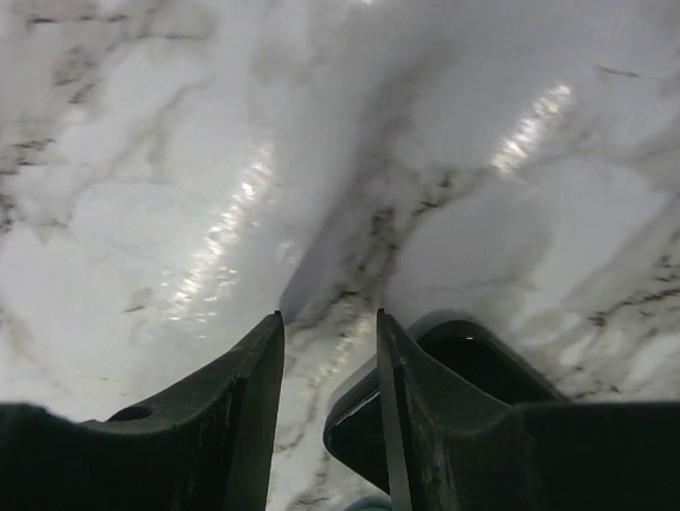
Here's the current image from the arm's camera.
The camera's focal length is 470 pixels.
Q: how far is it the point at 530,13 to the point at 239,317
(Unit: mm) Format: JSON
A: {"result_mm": 121}
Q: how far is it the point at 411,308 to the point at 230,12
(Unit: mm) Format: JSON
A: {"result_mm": 98}
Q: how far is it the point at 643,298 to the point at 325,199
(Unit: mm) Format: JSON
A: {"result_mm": 101}
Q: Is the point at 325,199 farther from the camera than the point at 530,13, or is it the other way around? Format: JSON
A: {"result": "point at 325,199"}
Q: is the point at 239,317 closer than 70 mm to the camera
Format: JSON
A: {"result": false}
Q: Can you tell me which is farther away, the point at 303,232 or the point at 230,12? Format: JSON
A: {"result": "point at 303,232"}
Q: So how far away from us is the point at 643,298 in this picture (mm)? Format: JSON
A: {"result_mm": 138}
